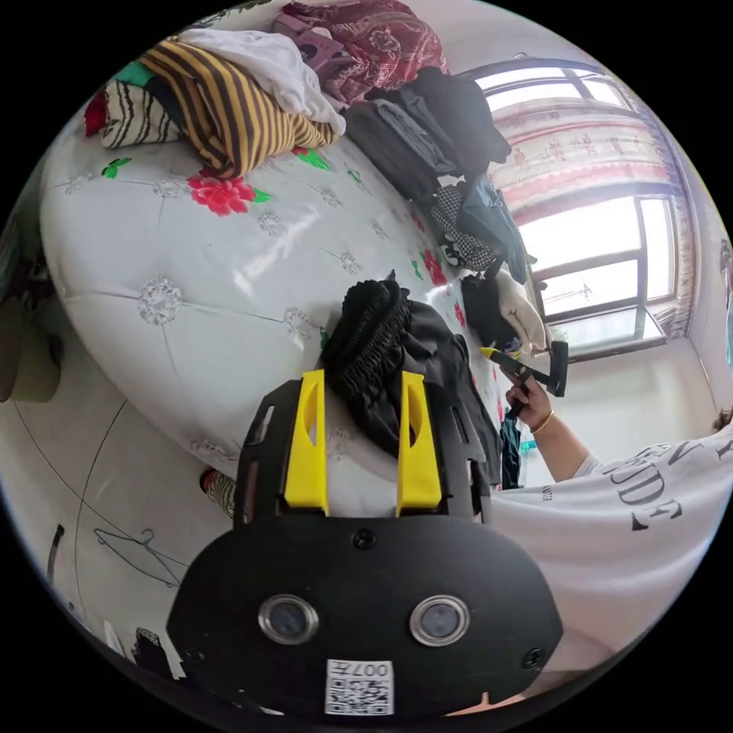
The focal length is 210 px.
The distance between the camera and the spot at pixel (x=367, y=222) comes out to 13.4 inches.
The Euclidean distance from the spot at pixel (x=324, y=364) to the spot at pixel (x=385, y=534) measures 7.1 inches.
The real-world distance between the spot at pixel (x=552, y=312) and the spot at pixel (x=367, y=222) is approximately 109.8 inches.
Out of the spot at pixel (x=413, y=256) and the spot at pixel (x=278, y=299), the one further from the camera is the spot at pixel (x=413, y=256).
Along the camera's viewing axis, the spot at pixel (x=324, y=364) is 8.4 inches out.
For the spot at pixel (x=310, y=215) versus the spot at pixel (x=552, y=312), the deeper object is the spot at pixel (x=552, y=312).
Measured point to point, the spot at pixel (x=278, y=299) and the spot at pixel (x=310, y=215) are 5.9 inches apart.
